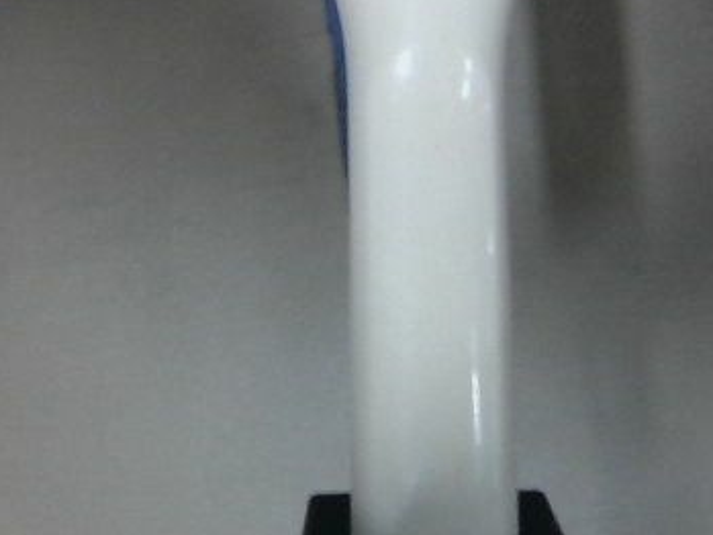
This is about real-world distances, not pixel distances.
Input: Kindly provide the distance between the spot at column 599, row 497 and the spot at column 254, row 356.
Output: 4.2 inches.
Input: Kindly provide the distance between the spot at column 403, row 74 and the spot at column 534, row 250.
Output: 5.6 inches.
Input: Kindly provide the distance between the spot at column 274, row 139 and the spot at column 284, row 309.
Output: 2.0 inches.
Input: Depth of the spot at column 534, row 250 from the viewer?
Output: 10.3 inches.
